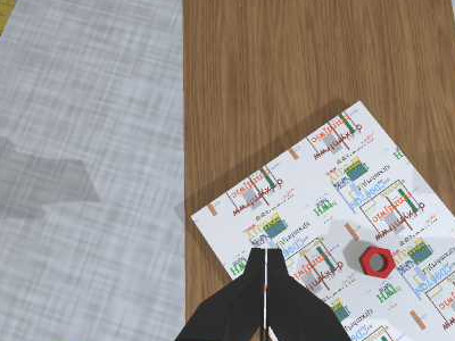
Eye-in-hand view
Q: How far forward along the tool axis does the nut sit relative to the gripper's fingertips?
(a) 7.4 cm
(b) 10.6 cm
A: (a) 7.4 cm
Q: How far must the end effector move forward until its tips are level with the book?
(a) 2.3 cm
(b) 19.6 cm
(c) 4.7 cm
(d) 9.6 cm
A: (d) 9.6 cm
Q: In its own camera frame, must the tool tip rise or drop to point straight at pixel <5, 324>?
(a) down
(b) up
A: (a) down
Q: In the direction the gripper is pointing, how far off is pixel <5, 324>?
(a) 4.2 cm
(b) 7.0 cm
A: (b) 7.0 cm
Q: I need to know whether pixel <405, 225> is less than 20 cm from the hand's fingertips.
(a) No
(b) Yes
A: (b) Yes
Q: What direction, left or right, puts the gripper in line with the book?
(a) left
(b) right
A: (b) right
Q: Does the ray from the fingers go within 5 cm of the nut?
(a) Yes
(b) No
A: (b) No
